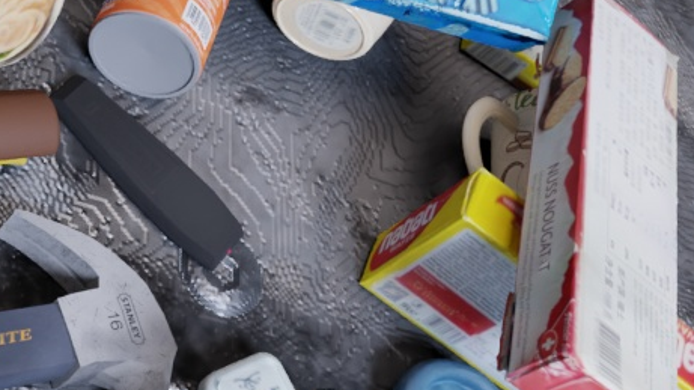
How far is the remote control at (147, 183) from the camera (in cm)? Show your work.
Edges: (59, 84), (228, 254)
Real span across the line of sight ≈ 12.6 cm
Span in pixels = √((228 - 59)² + (254 - 84)²) = 240 px
Focal length ≈ 1380 px
Distance from the camera = focal length × real span / span in pixels = 1380 × 12.6 / 240 = 72.5 cm
